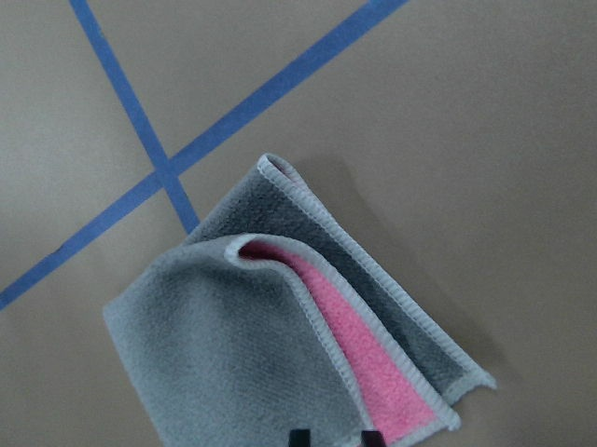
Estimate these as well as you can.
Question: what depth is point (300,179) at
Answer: 0.188 m.

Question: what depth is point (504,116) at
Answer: 0.157 m.

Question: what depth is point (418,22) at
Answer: 0.166 m.

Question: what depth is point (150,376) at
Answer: 0.193 m.

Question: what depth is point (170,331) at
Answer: 0.190 m.

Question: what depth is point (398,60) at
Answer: 0.170 m.

